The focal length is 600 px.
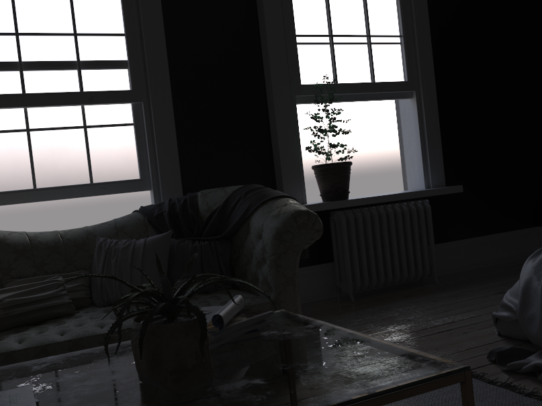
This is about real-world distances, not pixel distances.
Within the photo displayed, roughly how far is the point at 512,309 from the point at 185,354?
2.49 m

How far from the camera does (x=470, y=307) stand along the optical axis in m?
4.66

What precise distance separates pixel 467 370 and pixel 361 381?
0.28 meters

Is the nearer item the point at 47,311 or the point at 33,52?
the point at 47,311

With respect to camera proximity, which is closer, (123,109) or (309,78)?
(123,109)

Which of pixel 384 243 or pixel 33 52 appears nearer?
pixel 33 52

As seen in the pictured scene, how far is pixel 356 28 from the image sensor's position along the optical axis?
5.76 meters

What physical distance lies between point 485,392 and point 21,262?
2864 millimetres

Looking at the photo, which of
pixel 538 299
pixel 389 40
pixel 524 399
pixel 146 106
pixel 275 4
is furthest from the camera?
pixel 389 40

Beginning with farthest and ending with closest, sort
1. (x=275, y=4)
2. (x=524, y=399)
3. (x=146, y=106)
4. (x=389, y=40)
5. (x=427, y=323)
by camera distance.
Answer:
(x=389, y=40)
(x=275, y=4)
(x=146, y=106)
(x=427, y=323)
(x=524, y=399)

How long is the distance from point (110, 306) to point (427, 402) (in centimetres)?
201

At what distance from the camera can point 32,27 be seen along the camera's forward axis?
177 inches

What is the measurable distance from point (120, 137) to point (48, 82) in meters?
0.68

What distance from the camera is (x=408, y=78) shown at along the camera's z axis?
19.6 feet

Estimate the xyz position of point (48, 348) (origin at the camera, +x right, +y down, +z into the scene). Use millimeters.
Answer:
(-1142, 749, 3017)

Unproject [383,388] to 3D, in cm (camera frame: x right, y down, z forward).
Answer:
(28, 46, 148)

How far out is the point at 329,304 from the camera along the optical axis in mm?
5336

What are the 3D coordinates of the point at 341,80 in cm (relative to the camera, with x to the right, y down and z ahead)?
(67, -116, 567)

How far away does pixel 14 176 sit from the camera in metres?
4.45

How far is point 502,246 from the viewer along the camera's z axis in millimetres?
6588

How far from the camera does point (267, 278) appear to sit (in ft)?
12.0

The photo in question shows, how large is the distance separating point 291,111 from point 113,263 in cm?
231

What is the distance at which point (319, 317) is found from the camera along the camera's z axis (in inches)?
192
